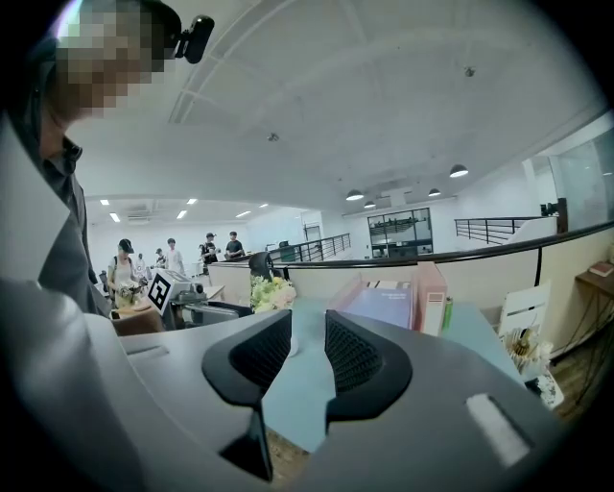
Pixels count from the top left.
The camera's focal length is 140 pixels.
Question: I want the depth gap: how far behind point [406, 321] is point [368, 143], in feet? Round it.
Answer: 10

Question: I want the depth gap: how far behind point [386, 153] is point [356, 174], in feet? Round it.
Answer: 3

Question: I want the depth gap: how far behind point [313, 280] is point [352, 115], in feet? Round it.
Answer: 4

Question: Looking at this photo, what's the depth of point [260, 182], in feet? Round it.
Answer: 10

Question: What is the distance between point [352, 115] and point [368, 143], measured point to point, in feet? Round it.
Answer: 4

